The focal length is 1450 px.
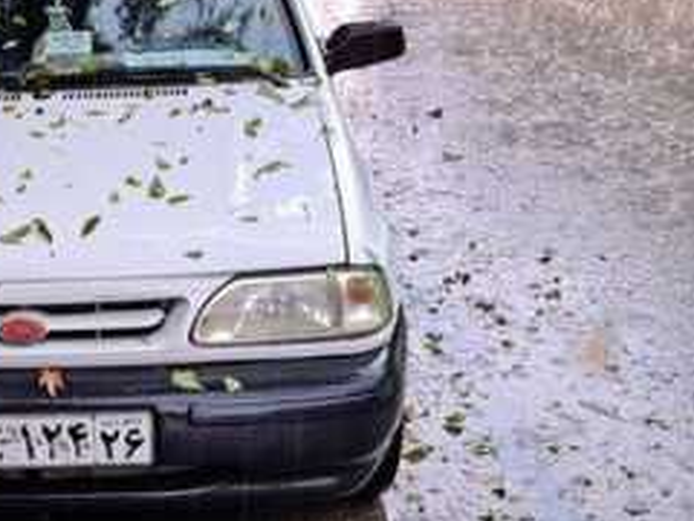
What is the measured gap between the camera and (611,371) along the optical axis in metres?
5.14

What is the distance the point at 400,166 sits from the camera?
7.89 meters

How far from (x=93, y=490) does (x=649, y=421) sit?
2.06 meters

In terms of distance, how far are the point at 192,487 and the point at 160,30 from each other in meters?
1.62

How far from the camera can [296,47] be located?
175 inches

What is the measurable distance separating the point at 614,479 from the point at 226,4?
72.5 inches

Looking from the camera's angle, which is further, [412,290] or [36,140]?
[412,290]

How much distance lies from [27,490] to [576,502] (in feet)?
5.33

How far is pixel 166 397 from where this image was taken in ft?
10.8

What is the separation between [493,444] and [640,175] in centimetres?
356

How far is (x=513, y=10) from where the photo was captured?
13.6 m

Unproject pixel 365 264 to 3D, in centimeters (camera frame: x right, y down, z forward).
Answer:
(4, 1, 348)

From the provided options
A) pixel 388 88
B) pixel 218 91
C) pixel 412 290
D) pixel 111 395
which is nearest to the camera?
pixel 111 395

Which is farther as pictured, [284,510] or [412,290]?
[412,290]

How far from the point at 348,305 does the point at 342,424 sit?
0.28 metres

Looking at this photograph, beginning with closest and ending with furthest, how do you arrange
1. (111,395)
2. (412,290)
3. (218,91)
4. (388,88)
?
(111,395) → (218,91) → (412,290) → (388,88)

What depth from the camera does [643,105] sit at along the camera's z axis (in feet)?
31.1

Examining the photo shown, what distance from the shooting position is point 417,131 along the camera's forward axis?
28.6ft

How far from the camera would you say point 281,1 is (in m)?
4.59

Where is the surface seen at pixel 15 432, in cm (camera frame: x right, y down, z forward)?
(-75, 39, 325)

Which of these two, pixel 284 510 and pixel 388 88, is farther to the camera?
pixel 388 88

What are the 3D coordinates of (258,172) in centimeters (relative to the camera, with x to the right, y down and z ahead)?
(-23, -23, 371)

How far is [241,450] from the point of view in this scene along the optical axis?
11.0ft
